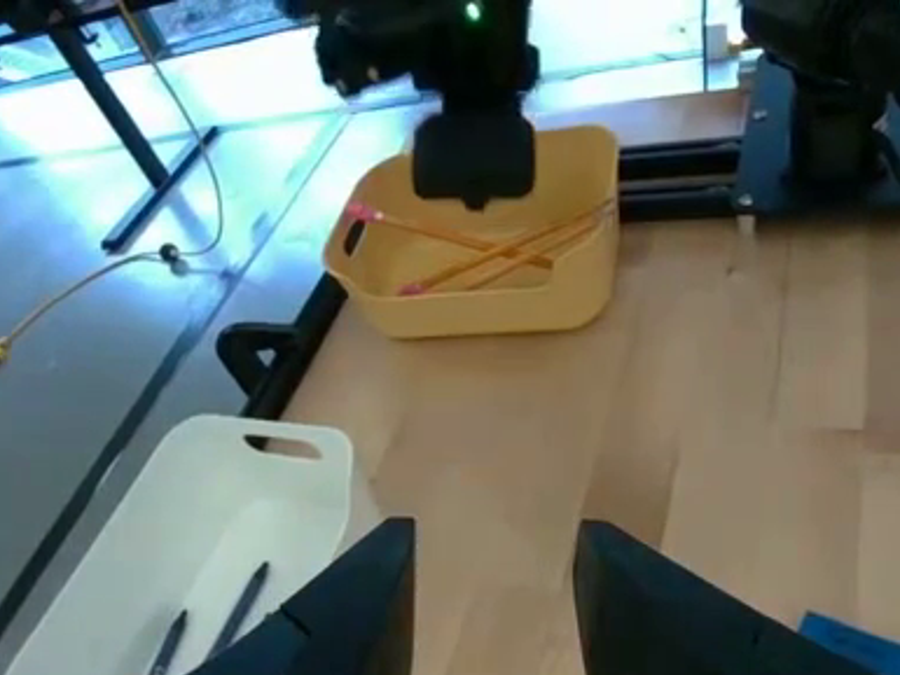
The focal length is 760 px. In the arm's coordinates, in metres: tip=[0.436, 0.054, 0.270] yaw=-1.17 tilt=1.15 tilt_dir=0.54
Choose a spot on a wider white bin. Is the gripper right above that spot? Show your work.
Wider white bin: at (181, 561)
Where the gripper would land: below the picture
Gap right in the picture ≈ -0.254 m
Gap up in the picture ≈ 0.214 m
Picture right, in the arm's axes = (cos(yaw), sin(yaw)) = (cos(-1.17), sin(-1.17)) = (0.390, -0.921)
Picture up, in the arm's axes = (-sin(yaw), cos(yaw)) = (0.921, 0.390)
Move = gap right × picture right + gap up × picture up = -0.254 × (0.390, -0.921) + 0.214 × (0.921, 0.390) = (0.098, 0.317) m
Target = tip + move = (0.436, 0.054) + (0.098, 0.317) = (0.534, 0.371) m
Distance to move = √(0.098² + 0.317²) = 0.332 m
Lined up (within 0.02 m)? 0.332 ≥ 0.02, so no
